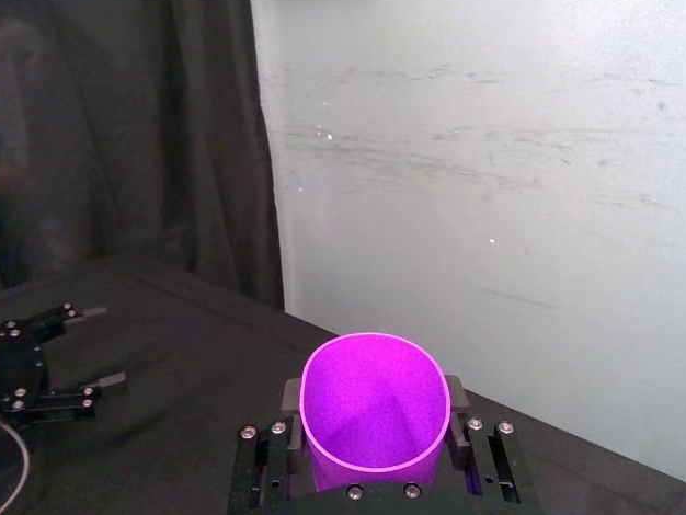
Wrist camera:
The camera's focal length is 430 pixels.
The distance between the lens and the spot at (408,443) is 188 millimetres.
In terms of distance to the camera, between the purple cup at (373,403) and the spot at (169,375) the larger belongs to the spot at (169,375).
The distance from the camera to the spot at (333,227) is 862 millimetres.
